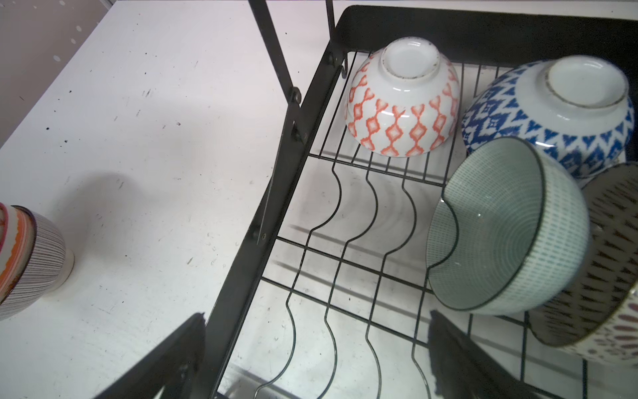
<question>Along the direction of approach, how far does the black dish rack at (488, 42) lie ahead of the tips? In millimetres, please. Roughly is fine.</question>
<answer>213 mm</answer>
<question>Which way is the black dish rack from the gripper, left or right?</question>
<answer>right</answer>
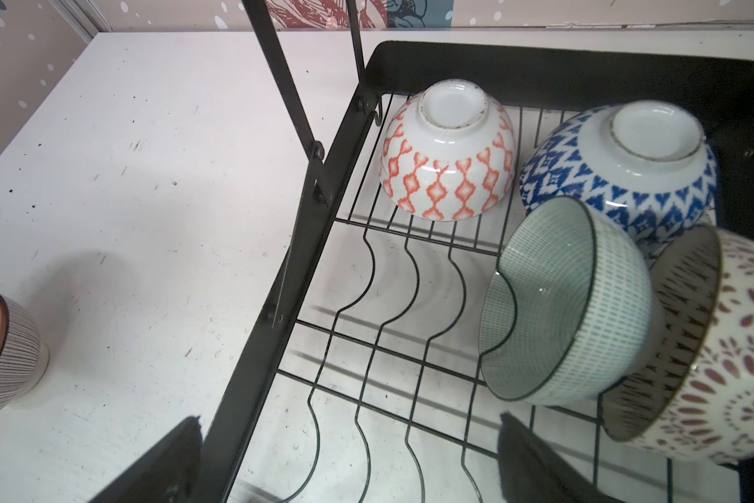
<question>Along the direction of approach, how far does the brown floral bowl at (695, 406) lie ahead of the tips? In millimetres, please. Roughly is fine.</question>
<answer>18 mm</answer>
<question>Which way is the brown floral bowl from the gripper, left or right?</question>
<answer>right</answer>
